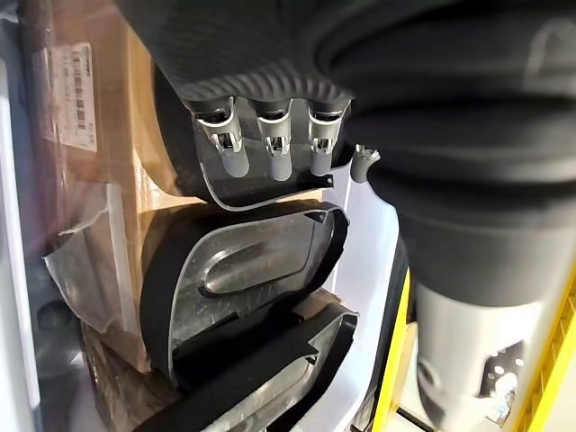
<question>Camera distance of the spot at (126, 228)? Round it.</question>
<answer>21 centimeters.</answer>
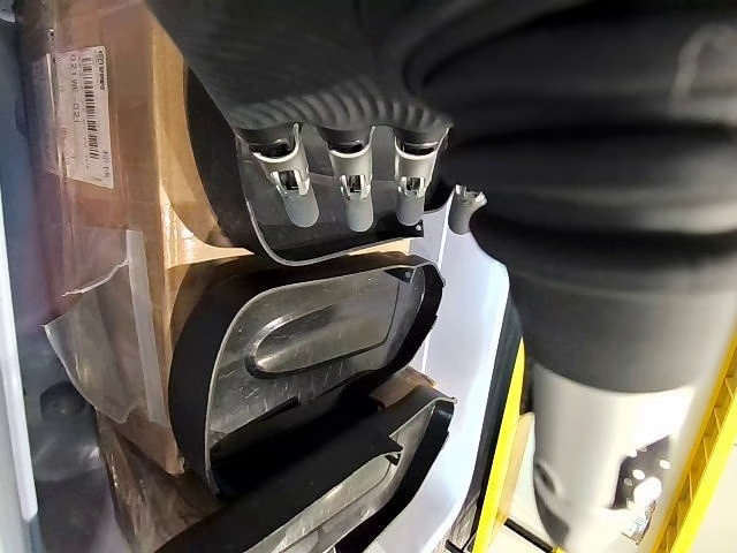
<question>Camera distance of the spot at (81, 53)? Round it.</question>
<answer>21 centimeters.</answer>
